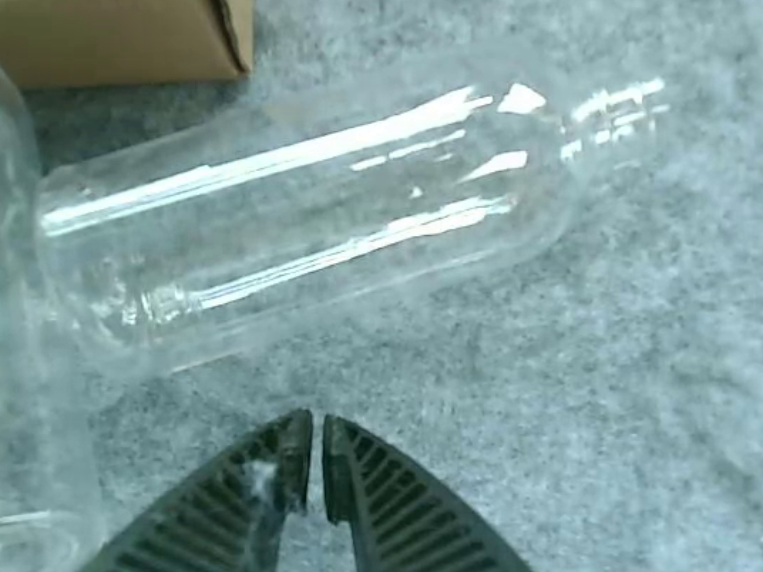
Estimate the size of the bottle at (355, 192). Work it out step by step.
Physical size ≈ 14.2 cm
Endpoints: (56, 288), (667, 94)
Size in pixels = √((667 − 56)² + (288 − 94)²) = 641 px
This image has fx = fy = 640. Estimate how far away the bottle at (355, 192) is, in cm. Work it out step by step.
Distance from the camera = focal length × physical size ÷ size in pixels = 640 × 14.2 ÷ 641 = 14.2 cm
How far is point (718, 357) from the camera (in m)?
0.134
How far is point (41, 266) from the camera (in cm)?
14.4
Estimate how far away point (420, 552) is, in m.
0.089
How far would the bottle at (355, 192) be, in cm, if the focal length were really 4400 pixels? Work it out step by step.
Distance from the camera = focal length × physical size ÷ size in pixels = 4400 × 14.2 ÷ 641 = 97.5 cm
